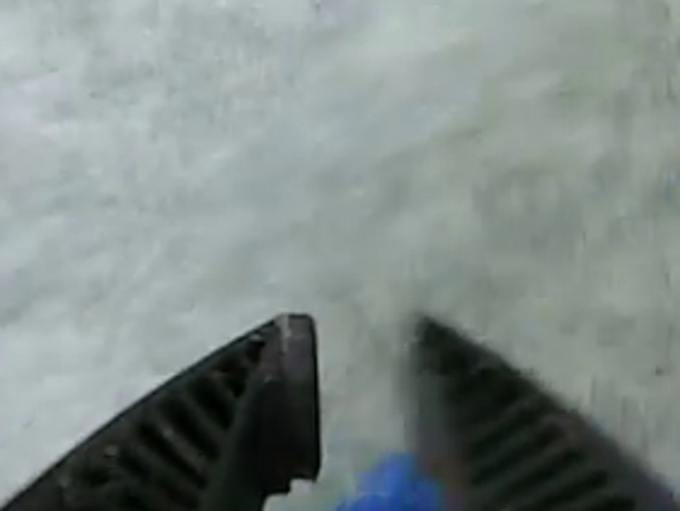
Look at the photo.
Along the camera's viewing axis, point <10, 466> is sixteen centimetres out.
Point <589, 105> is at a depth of seventeen centimetres.
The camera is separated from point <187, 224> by seventeen centimetres.
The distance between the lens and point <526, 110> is seventeen centimetres.
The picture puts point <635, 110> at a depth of seventeen centimetres.
